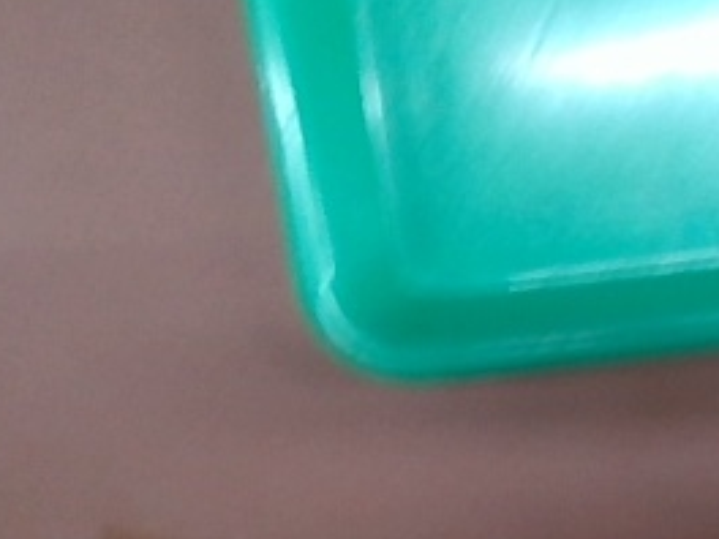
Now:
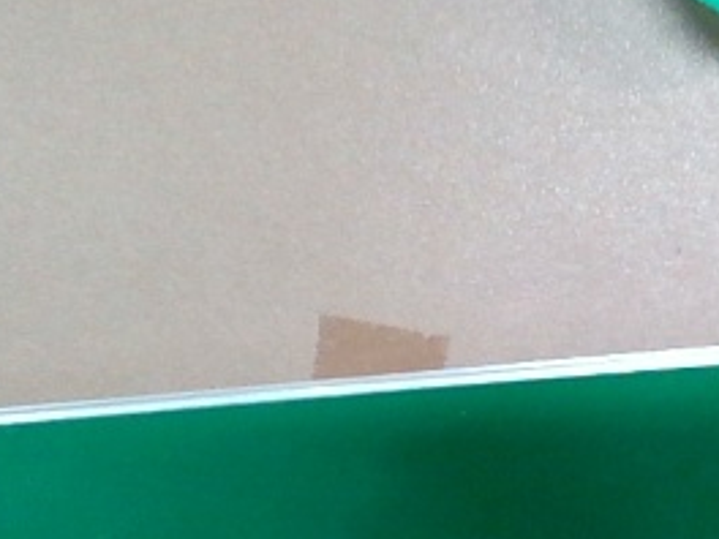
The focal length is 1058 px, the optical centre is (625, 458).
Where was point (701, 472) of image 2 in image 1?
out of view
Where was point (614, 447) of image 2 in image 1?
out of view
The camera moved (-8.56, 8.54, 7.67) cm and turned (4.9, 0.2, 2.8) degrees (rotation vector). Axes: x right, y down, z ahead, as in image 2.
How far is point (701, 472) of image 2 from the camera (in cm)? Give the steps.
Match in image 1: out of view, so can't triangulate
Depth ≈ 16.3 cm
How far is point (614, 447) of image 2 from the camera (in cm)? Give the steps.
Match in image 1: out of view, so can't triangulate
Depth ≈ 16.4 cm
